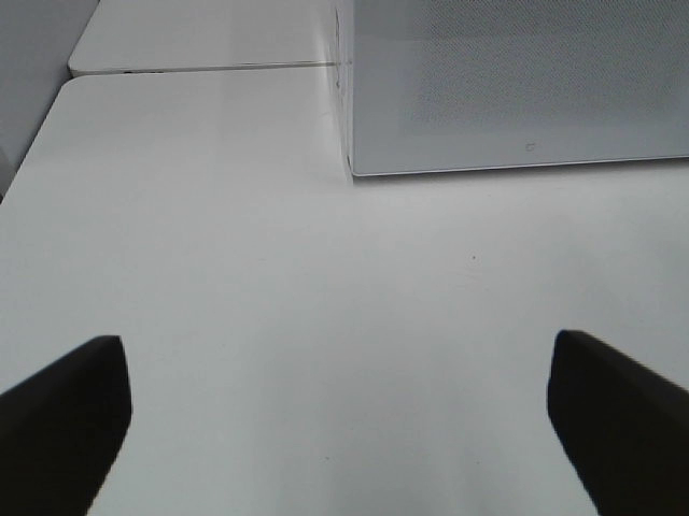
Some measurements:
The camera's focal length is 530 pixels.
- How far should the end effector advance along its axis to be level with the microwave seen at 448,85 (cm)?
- 36.4 cm
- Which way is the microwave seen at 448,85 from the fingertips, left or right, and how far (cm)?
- right by 9.5 cm
